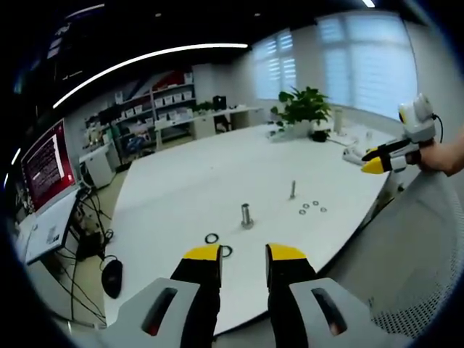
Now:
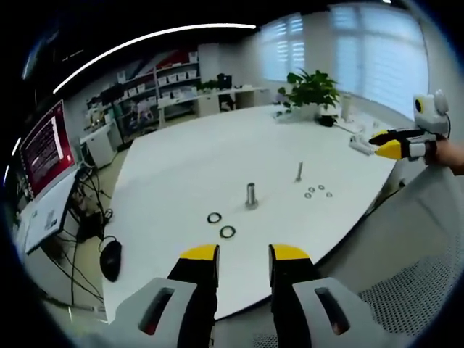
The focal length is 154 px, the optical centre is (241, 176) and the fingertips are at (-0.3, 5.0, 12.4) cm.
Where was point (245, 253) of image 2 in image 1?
[243, 271]
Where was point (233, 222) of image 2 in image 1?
[230, 241]
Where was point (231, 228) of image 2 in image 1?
[228, 247]
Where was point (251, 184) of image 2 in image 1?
[246, 205]
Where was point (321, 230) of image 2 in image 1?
[317, 245]
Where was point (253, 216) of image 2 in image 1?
[249, 235]
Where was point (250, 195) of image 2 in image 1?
[245, 215]
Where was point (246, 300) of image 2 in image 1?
[246, 315]
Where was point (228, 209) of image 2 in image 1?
[225, 230]
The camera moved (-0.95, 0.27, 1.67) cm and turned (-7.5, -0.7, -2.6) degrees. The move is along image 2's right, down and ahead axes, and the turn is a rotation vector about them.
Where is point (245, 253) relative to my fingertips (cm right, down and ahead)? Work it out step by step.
Match in image 1: (243, 271)
Lens distortion: too large to triangulate
Estimated depth: about 28.0 cm
Right of the camera: about 0.7 cm
Down from the camera: about 15.3 cm
Offset = (right, down, depth) - fingertips = (0.7, 15.3, 28.0) - (-0.3, 5.0, 12.4) = (1.0, 10.3, 15.6) cm
If I closed now, would that point be between the fingertips? no
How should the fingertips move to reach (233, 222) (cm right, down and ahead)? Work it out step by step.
Match in image 1: (230, 241)
Lens distortion: small
Corrected for the turn = (230, 241) rotated by (7.5, 0.7, 2.6) degrees = (230, 218)
Disparity in y = 218 - 222 = -4 px, too small to triangulate
Estimated depth: about 34.5 cm
Right of the camera: about -1.8 cm
Down from the camera: about 10.5 cm
Offset = (right, down, depth) - fingertips = (-1.8, 10.5, 34.5) - (-0.3, 5.0, 12.4) = (-1.5, 5.5, 22.1) cm
If I closed now, would that point be between the fingertips? no
